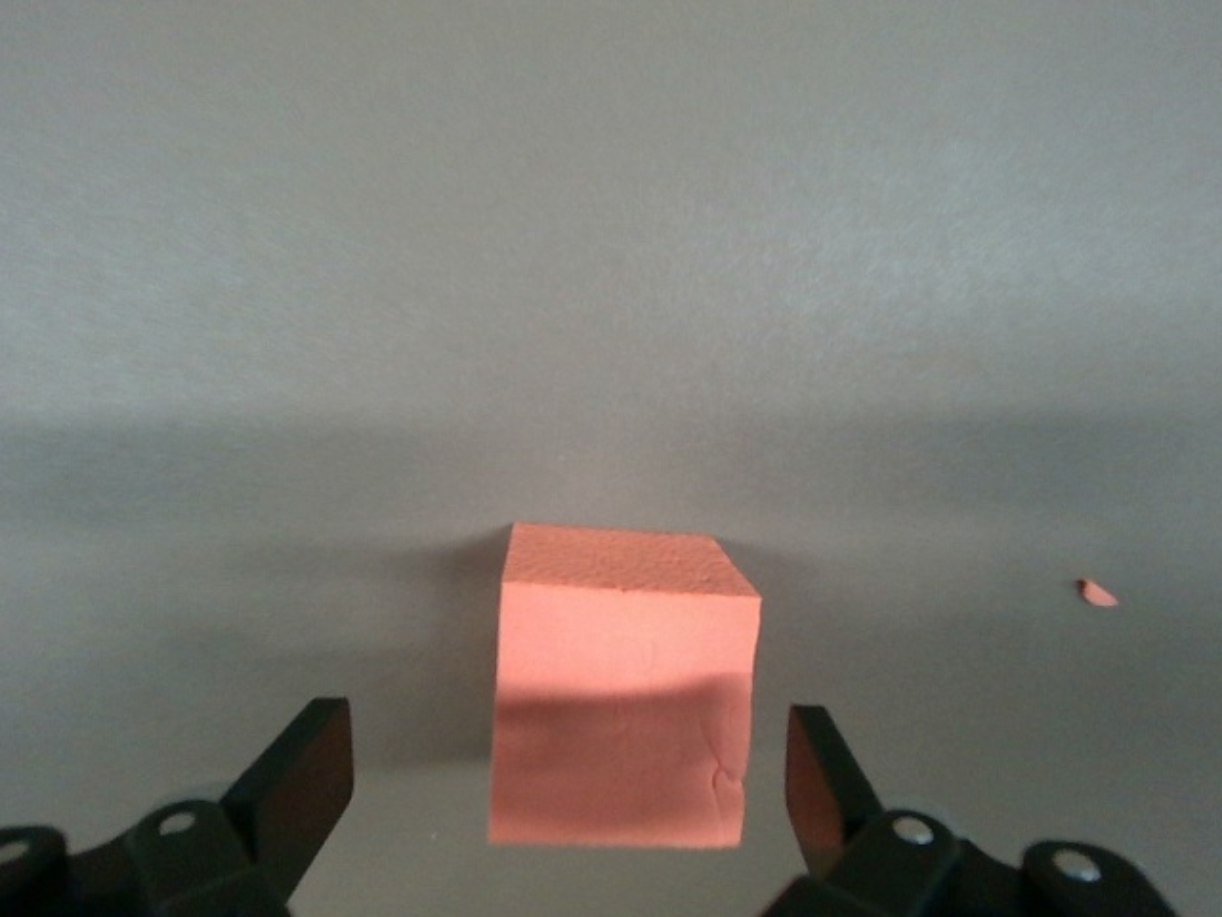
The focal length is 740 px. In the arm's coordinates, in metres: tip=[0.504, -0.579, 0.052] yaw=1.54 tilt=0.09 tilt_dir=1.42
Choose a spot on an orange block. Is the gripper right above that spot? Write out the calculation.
Orange block: pixel (621, 686)
Where the gripper would land: (570, 746)
Gap right in the picture ≈ 0.012 m
Gap up in the picture ≈ 0.014 m
Picture right, in the arm's axes = (cos(yaw), sin(yaw)) = (cos(1.54), sin(1.54)) = (0.031, 1.000)
Picture up, in the arm's axes = (-sin(yaw), cos(yaw)) = (-1.000, 0.031)
Move = gap right * picture right + gap up * picture up = 0.012 * (0.031, 1.000) + 0.014 * (-1.000, 0.031) = (-0.014, 0.012) m
Target = tip + move = (0.504, -0.579) + (-0.014, 0.012) = (0.490, -0.567) m
Distance to move = sqrt((-0.014)^2 + 0.012^2) = 0.018 m
Lined up (within 0.02 m)? 0.018 < 0.02, so yes
